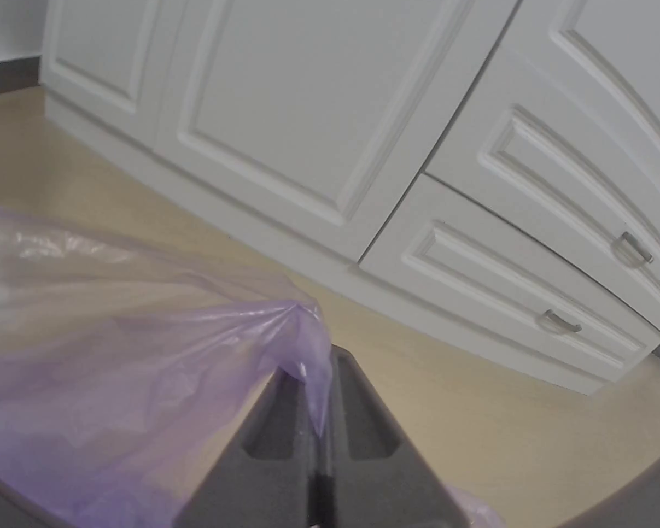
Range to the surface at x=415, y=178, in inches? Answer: 14.3 in.
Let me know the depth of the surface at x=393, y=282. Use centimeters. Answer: 46.9 cm.
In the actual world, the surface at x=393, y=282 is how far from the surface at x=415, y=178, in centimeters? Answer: 17.9 cm.
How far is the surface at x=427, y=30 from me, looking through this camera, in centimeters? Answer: 24.7 cm.
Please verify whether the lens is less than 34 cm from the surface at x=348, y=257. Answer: No.
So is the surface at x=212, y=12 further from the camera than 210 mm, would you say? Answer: Yes.
